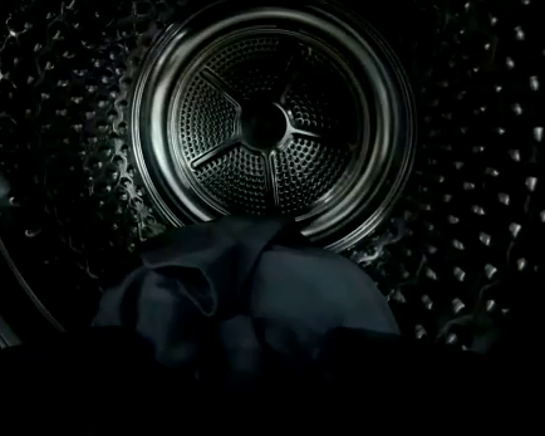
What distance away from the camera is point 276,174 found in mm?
393

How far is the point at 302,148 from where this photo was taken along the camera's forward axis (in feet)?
1.24

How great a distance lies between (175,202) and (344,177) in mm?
367

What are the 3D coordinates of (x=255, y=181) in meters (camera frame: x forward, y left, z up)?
(0.400, 0.034, 0.077)

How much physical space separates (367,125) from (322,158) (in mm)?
110

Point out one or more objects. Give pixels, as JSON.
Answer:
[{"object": "dark garment", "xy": [244, 289]}]

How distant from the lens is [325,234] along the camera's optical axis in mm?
395

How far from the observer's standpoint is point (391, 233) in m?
0.32

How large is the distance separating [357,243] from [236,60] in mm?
431

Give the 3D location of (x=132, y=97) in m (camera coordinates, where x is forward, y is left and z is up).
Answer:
(0.310, 0.287, 0.280)

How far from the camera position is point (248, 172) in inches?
15.61

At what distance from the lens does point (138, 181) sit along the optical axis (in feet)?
1.20

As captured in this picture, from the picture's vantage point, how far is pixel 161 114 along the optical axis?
1.144 ft

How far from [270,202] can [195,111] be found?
0.26 meters

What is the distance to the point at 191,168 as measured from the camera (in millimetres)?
396
